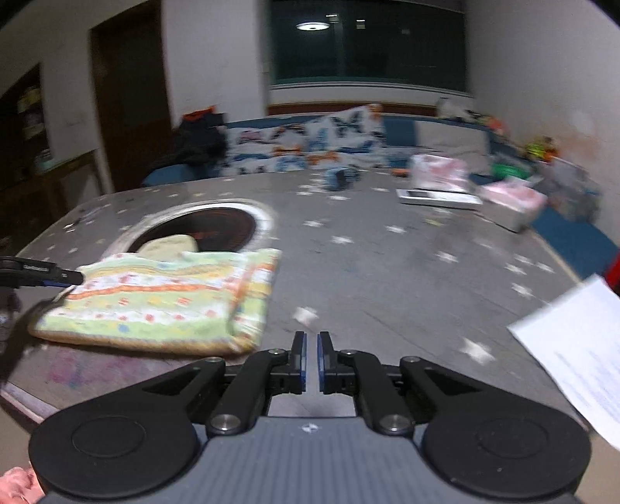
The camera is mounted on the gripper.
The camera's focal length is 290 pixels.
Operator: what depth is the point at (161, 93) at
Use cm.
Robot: 192.6 centimetres
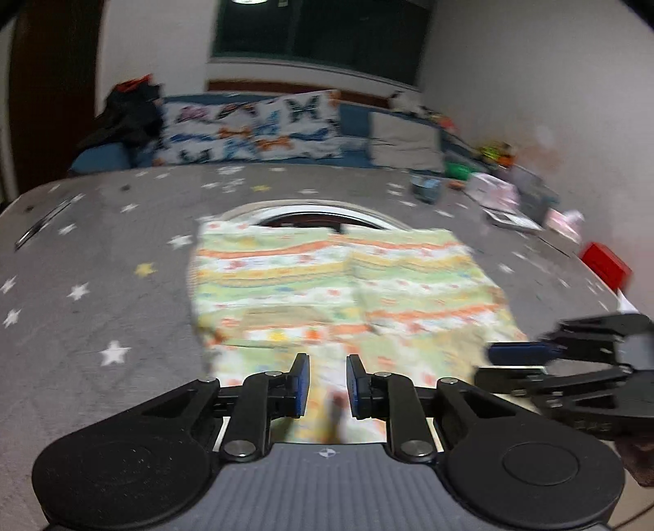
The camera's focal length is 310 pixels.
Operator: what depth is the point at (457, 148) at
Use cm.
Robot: 215.2 centimetres
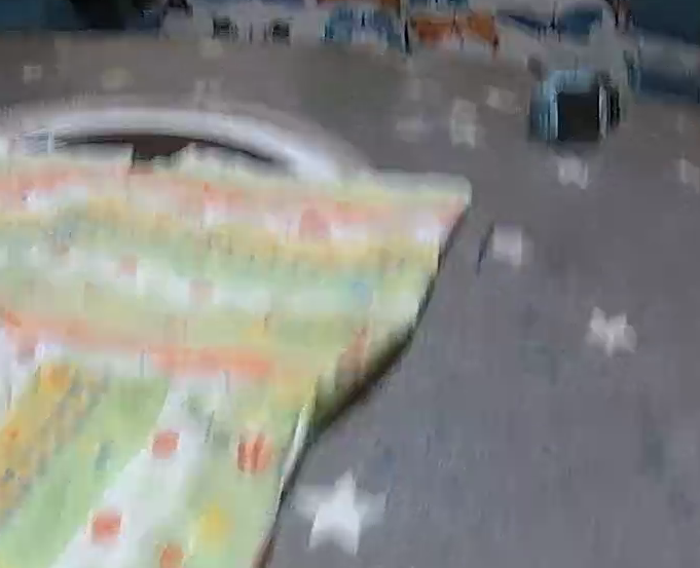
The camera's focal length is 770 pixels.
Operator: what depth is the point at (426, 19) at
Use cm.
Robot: 184.9 centimetres
